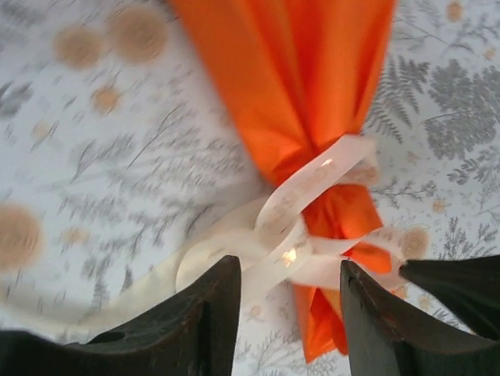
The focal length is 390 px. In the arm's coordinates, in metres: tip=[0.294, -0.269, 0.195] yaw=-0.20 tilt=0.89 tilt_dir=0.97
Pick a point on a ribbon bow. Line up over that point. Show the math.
Ribbon bow: pixel (308, 193)
Where the gripper would land: (193, 226)
Gap right in the image ~ 0.072 m
Gap up in the image ~ 0.027 m
Image right, in the arm's axes = (cos(yaw), sin(yaw)) = (cos(-0.20), sin(-0.20)) = (0.980, -0.199)
Image up, in the arm's axes = (-sin(yaw), cos(yaw)) = (0.199, 0.980)
Move = gap right * image right + gap up * image up = 0.072 * (0.980, -0.199) + 0.027 * (0.199, 0.980) = (0.076, 0.012) m
New position = tip + move = (0.294, -0.269) + (0.076, 0.012) = (0.370, -0.257) m
Length of the move = sqrt(0.076**2 + 0.012**2) = 0.077 m
Already lined up (within 0.02 m)? 0.077 >= 0.02, so no
